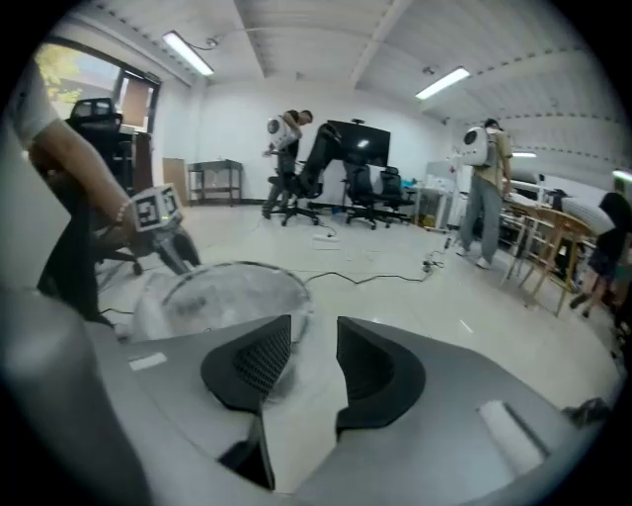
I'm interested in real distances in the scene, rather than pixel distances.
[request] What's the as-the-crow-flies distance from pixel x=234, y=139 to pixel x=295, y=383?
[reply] 3.75 metres
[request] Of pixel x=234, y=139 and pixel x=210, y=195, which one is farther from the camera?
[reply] pixel x=210, y=195
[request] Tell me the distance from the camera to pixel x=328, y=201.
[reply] 3.03 metres
